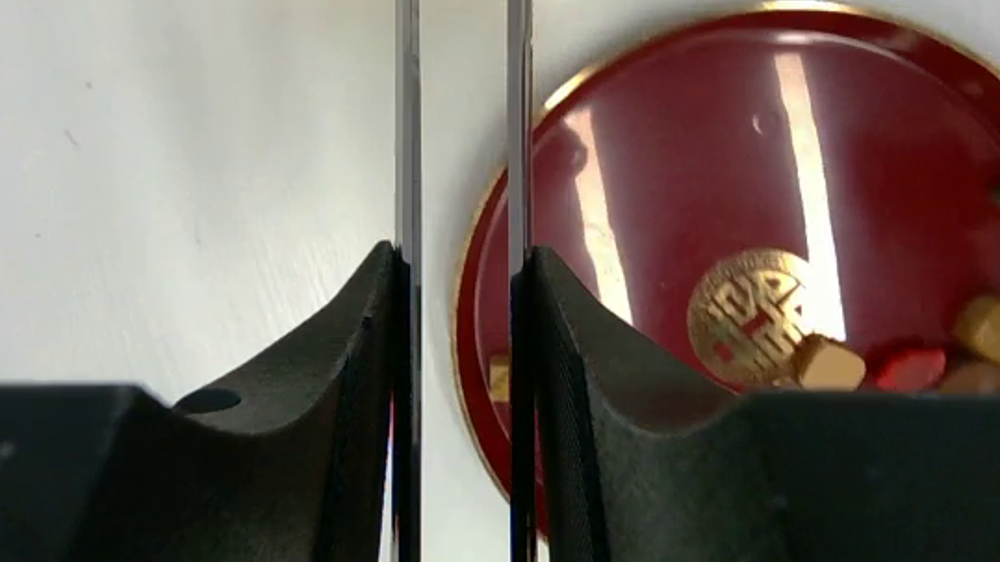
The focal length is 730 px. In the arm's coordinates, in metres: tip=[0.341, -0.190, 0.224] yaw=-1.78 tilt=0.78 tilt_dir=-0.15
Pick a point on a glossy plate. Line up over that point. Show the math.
Glossy plate: pixel (794, 156)
Where the gripper would land: (493, 173)
Offset right in the image ~ 0.142 m
Offset up in the image ~ 0.008 m
Image right, in the arm's axes = (cos(yaw), sin(yaw)) = (cos(-1.78), sin(-1.78)) = (-0.208, -0.978)
Image up, in the arm's axes = (-sin(yaw), cos(yaw)) = (0.978, -0.208)
Move = offset right * image right + offset up * image up = 0.142 * (-0.208, -0.978) + 0.008 * (0.978, -0.208) = (-0.022, -0.141) m
Goal = tip + move = (0.341, -0.190) + (-0.022, -0.141) = (0.319, -0.331) m
Length of the move = sqrt((-0.022)**2 + (-0.141)**2) = 0.143 m
Already lined up (within 0.02 m)? 0.143 >= 0.02, so no
